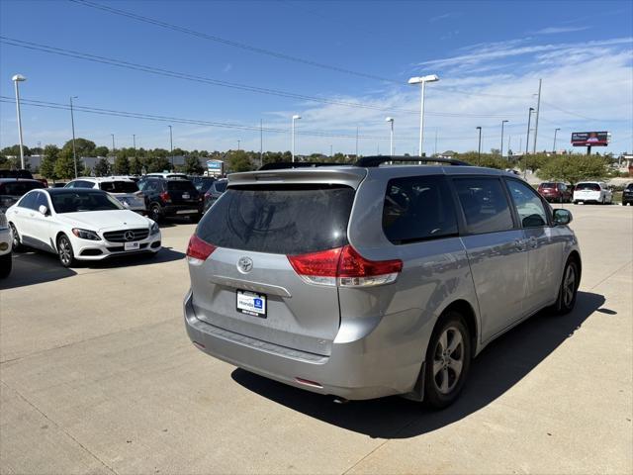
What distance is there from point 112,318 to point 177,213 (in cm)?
1269

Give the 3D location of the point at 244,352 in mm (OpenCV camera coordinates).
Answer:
(-496, 797, 3314)

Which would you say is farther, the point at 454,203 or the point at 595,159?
the point at 595,159

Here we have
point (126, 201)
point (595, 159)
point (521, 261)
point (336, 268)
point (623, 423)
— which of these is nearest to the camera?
point (336, 268)

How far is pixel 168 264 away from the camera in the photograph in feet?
31.0

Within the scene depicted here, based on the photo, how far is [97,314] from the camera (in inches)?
239

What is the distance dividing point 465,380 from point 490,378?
1.55 ft

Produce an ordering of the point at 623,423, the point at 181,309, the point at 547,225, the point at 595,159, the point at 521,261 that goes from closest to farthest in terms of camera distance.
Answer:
1. the point at 623,423
2. the point at 521,261
3. the point at 547,225
4. the point at 181,309
5. the point at 595,159

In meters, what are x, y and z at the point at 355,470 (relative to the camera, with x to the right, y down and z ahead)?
(0.23, 1.39, 2.86)

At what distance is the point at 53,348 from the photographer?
4.86m

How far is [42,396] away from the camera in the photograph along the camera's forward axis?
3818 millimetres

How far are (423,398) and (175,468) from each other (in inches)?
66.9

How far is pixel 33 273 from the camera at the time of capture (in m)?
8.61

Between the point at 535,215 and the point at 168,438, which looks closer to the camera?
the point at 168,438

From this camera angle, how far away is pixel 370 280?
9.47ft

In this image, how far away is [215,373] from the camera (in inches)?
168

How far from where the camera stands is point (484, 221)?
13.5 feet

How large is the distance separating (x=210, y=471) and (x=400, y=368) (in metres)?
1.31

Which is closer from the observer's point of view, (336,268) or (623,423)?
(336,268)

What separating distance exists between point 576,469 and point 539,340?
2.36m

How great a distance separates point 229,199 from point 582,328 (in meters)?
4.34

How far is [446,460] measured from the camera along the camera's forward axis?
2949 mm

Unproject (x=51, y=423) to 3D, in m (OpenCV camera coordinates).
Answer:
(-1.88, 1.32, 3.41)
